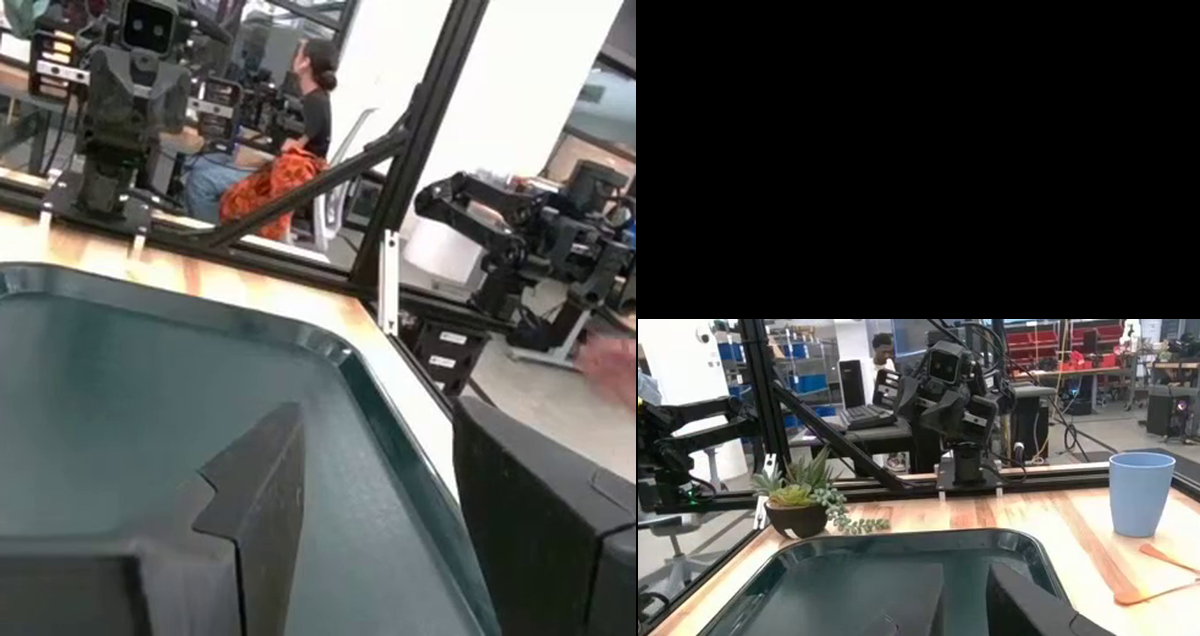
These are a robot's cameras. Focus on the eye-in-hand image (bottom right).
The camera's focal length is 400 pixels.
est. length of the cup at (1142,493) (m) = 0.12
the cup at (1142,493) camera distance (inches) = 20
